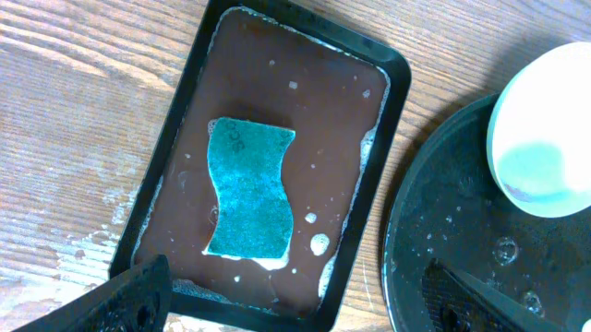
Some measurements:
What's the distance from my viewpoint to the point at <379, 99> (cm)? The camera is 30.3cm from the point at <379, 99>.
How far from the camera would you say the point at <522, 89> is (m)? The camera is 0.318m from the point at <522, 89>.
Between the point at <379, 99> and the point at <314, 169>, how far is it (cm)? It's about 9.8cm.
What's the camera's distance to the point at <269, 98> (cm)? 28.0cm.
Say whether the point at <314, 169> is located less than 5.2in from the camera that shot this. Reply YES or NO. NO
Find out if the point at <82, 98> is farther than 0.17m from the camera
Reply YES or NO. YES
